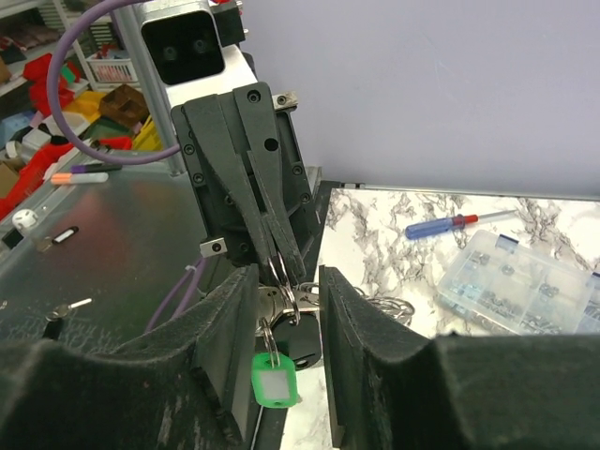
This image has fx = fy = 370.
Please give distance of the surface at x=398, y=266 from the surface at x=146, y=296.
37.9 cm
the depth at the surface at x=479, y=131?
64.1 cm
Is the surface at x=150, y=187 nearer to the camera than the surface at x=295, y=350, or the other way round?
The surface at x=295, y=350
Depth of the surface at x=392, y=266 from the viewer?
55.4 cm
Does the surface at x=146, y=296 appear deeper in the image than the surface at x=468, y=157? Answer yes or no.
No
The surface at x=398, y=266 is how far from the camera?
55.3 cm
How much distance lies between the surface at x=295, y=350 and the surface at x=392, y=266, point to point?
41.2 cm
